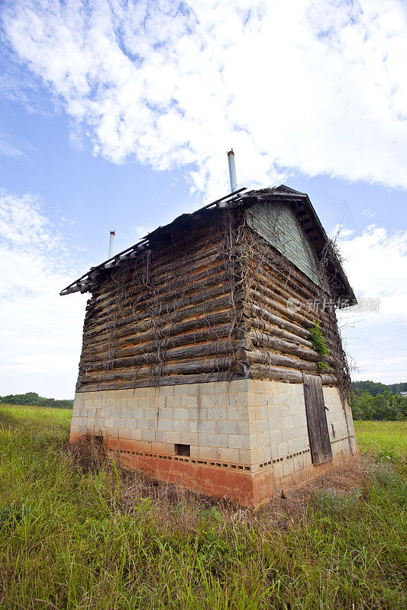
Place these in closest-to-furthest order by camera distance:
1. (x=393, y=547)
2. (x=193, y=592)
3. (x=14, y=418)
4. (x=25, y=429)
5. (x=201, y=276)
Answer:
(x=193, y=592), (x=393, y=547), (x=201, y=276), (x=25, y=429), (x=14, y=418)

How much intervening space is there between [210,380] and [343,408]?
6.42 metres

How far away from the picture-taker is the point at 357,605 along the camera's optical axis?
2869 mm

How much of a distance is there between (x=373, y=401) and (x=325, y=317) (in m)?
44.8

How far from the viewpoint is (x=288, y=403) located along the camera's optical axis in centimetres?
666

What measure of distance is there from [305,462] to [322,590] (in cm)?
420

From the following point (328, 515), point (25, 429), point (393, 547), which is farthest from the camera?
point (25, 429)

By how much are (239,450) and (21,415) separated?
51.3 ft

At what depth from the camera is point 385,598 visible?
112 inches

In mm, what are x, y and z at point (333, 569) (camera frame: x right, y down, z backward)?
(1346, 2752, -3223)

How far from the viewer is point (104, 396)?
349 inches

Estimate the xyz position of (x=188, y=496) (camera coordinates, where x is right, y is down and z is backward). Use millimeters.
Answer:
(-282, 3547, -5738)

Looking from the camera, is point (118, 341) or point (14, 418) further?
point (14, 418)

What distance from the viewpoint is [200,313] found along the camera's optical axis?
6.86 metres

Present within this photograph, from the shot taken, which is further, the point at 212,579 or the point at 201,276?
the point at 201,276

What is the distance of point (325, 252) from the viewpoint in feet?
37.3

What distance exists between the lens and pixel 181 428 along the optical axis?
21.1 feet

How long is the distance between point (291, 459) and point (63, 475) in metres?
4.52

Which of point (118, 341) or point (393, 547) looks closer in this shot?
point (393, 547)

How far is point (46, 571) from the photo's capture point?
313 cm

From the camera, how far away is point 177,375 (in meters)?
6.86

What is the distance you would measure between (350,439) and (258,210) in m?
8.01

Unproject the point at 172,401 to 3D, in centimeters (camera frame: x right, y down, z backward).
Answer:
(-66, 210, -675)
